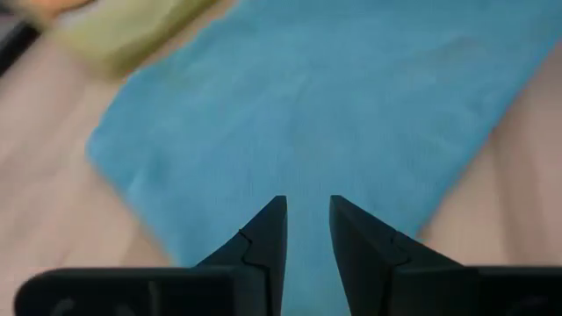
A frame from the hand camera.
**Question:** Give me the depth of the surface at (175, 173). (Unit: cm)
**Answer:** About 22.7 centimetres.

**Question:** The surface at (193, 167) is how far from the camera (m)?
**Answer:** About 0.225 metres.

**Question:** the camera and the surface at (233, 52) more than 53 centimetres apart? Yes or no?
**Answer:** No.

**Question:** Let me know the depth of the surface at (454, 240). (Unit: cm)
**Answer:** About 15.9 centimetres.

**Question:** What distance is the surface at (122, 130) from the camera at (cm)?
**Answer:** About 26.5 centimetres.

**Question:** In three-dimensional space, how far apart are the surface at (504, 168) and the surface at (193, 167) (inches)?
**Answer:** About 8.4 inches.

